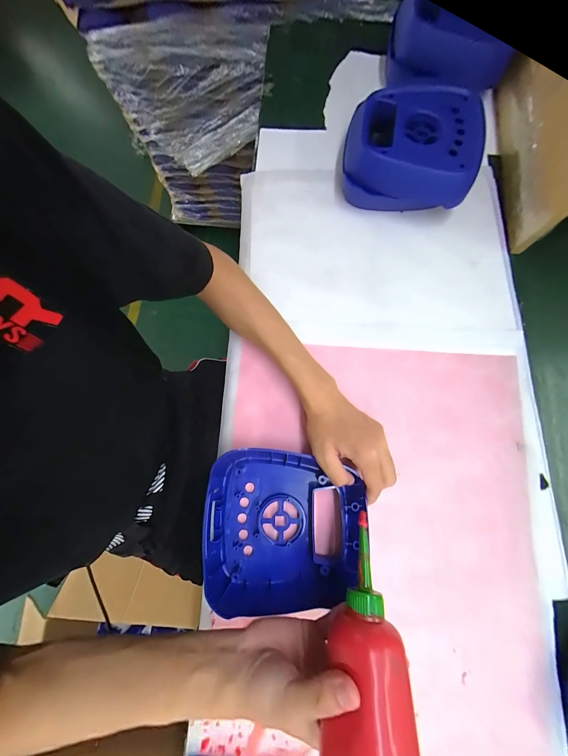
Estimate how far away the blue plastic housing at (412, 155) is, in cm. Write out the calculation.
Endpoints: (343, 146), (485, 146)
Real size ≈ 21.1 cm
Size in the image = 485 - 343 = 142 px
Focal length ≈ 260 px
Distance = focal length × real size / size in the image = 260 × 21.1 / 142 = 38.6 cm
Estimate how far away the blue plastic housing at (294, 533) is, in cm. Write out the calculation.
Endpoints: (283, 451), (283, 615)
Real size ≈ 19.0 cm
Size in the image = 615 - 451 = 164 px
Distance = focal length × real size / size in the image = 260 × 19.0 / 164 = 30.1 cm
